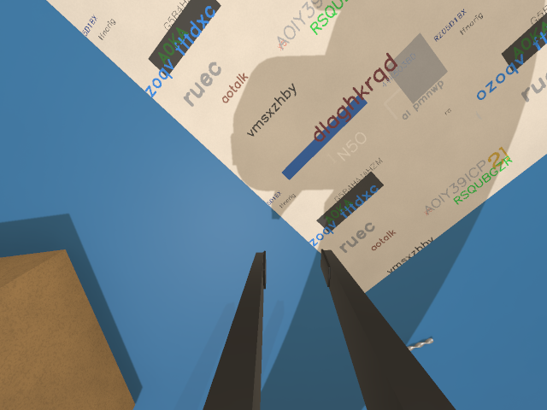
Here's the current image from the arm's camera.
### Say how far the spot at (x=336, y=0) is from the box near (x=53, y=340). Tell me briefly.
It's about 10.2in.

### What's the depth of the spot at (x=336, y=0) in this frame? Tell me briefly.
It's about 4.9in away.

### what is distance between the spot at (x=545, y=283) and the spot at (x=489, y=375)
Tell me briefly.
My estimate is 3.7in.

